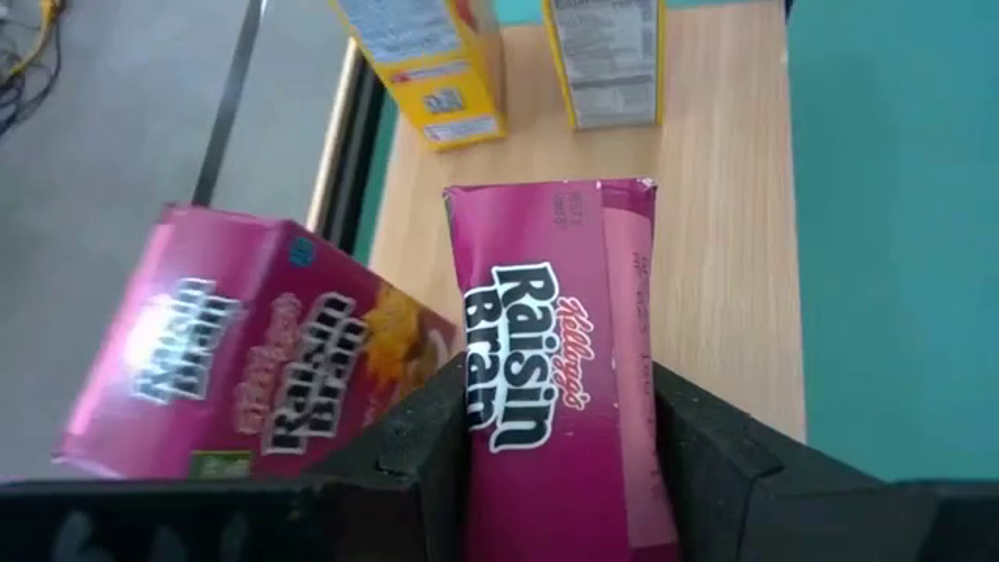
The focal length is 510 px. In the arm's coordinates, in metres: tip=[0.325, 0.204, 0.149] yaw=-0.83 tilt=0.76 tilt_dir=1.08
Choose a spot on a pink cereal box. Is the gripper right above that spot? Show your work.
Pink cereal box: at (567, 489)
Going straight down, the gripper lands at: (550, 373)
Error right in the image ~ 0.008 m
Error up in the image ~ -0.022 m
Image right, in the arm's axes = (cos(yaw), sin(yaw)) = (cos(-0.83), sin(-0.83)) = (0.675, -0.738)
Image up, in the arm's axes = (-sin(yaw), cos(yaw)) = (0.738, 0.675)
Move = error right * image right + error up * image up = 0.008 * (0.675, -0.738) + (-0.022) * (0.738, 0.675) = (-0.011, -0.021) m
New position = tip + move = (0.325, 0.204) + (-0.011, -0.021) = (0.314, 0.183) m
Length of the move = sqrt((-0.011)**2 + (-0.021)**2) = 0.024 m
Lined up (within 0.02 m)? 0.024 >= 0.02, so no
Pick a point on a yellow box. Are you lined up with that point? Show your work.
Yellow box: at (604, 32)
Going straight down, the gripper lands at: (550, 373)
Error right in the image ~ 0.017 m
Error up in the image ~ 0.131 m
Image right, in the arm's axes = (cos(yaw), sin(yaw)) = (cos(-0.83), sin(-0.83)) = (0.675, -0.738)
Image up, in the arm's axes = (-sin(yaw), cos(yaw)) = (0.738, 0.675)
Move = error right * image right + error up * image up = 0.017 * (0.675, -0.738) + 0.131 * (0.738, 0.675) = (0.108, 0.076) m
New position = tip + move = (0.325, 0.204) + (0.108, 0.076) = (0.433, 0.280) m
Length of the move = sqrt(0.108**2 + 0.076**2) = 0.132 m
Lined up (within 0.02 m)? 0.132 >= 0.02, so no
